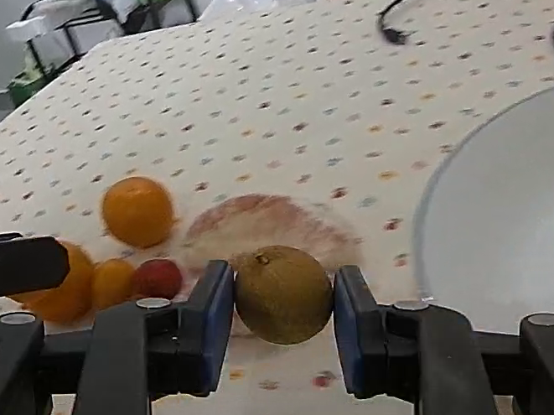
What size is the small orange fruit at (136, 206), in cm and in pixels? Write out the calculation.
Real size ≈ 3.8 cm
Endpoints: (129, 178), (146, 247)
Size in pixels = √((146 − 129)² + (247 − 178)²) = 71 px
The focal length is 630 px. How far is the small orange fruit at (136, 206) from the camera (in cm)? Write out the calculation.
Distance from the camera = focal length × real size ÷ size in pixels = 630 × 3.8 ÷ 71 = 33.7 cm
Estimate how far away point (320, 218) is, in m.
0.29
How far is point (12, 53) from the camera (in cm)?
256.6
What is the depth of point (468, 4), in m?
0.49
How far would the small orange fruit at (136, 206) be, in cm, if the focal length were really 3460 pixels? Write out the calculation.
Distance from the camera = focal length × real size ÷ size in pixels = 3460 × 3.8 ÷ 71 = 185.2 cm
